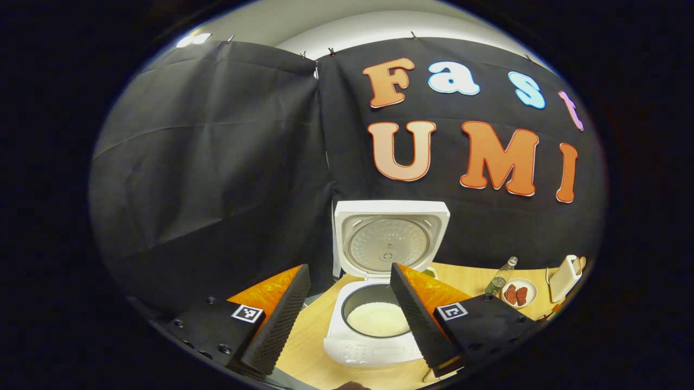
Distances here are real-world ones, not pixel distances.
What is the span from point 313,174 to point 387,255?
0.691 meters

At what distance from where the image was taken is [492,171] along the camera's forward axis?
476 millimetres

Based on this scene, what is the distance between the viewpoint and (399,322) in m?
0.361

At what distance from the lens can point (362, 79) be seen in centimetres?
75.3

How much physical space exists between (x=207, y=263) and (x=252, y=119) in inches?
28.10

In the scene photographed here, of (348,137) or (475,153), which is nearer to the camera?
(475,153)

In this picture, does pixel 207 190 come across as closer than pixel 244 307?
No

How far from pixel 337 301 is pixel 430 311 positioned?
14.55 inches

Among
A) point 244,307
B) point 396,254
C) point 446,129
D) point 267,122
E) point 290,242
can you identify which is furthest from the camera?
point 290,242

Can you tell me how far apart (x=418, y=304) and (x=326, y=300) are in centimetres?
54.4

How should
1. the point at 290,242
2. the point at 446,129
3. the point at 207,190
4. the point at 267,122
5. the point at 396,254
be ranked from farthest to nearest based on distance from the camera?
the point at 290,242 → the point at 267,122 → the point at 446,129 → the point at 207,190 → the point at 396,254

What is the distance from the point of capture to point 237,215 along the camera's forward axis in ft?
1.940

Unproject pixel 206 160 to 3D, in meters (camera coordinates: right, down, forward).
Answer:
(-0.517, -0.156, 0.469)

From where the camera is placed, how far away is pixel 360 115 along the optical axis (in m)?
0.841

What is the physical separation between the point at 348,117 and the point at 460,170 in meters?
0.667

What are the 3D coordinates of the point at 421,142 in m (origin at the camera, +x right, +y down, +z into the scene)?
(0.316, -0.265, 0.659)

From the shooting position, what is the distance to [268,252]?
2.376 feet

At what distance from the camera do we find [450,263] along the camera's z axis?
660 millimetres

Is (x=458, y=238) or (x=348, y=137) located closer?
(x=458, y=238)

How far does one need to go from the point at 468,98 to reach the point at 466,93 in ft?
0.092

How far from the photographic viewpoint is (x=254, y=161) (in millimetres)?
634

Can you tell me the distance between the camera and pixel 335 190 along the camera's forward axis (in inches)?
41.73

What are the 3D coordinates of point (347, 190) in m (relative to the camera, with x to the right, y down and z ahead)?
(-0.001, -0.048, 1.031)
